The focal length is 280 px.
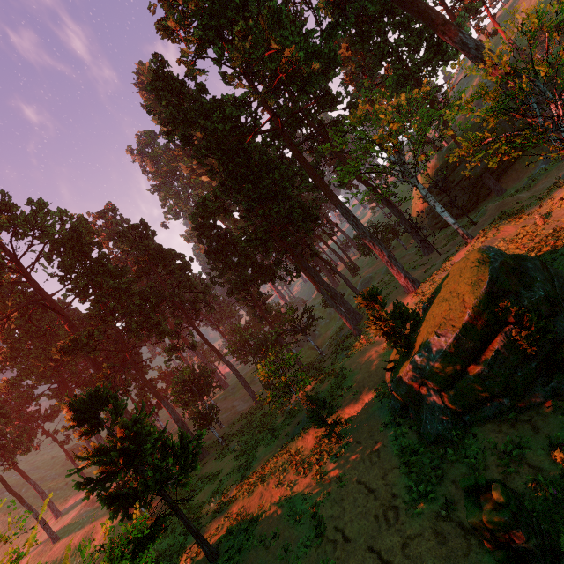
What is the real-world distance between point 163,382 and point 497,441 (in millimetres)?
63191

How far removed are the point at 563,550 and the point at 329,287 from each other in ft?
82.4

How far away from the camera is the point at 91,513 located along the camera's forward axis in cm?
3672

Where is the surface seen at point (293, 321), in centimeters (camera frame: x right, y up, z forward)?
(134, -477, 3428)

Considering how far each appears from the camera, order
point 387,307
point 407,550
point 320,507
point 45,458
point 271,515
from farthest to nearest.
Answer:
point 45,458 → point 387,307 → point 271,515 → point 320,507 → point 407,550

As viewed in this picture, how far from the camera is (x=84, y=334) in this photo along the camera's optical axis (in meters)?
29.8

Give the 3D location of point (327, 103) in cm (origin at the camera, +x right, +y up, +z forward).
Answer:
(539, 2120, 3350)

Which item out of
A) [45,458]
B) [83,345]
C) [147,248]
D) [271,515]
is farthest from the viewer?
[45,458]

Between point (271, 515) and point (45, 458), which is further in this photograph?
point (45, 458)

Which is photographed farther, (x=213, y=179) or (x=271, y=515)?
(x=213, y=179)

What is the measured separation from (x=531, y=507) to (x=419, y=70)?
38855 millimetres

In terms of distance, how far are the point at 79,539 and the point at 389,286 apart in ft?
147

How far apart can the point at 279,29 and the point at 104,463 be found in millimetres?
35627

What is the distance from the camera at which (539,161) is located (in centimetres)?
3016

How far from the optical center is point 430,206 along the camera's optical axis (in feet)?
130

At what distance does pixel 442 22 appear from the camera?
22.5 meters

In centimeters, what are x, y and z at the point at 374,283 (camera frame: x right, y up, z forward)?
(1342, -19, 4109)

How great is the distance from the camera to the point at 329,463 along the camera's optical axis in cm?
1594

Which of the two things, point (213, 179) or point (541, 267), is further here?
point (213, 179)

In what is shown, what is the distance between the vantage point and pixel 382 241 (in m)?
38.1

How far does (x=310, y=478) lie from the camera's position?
1588cm

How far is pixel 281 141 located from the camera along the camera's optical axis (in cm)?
3388

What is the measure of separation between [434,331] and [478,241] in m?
17.0
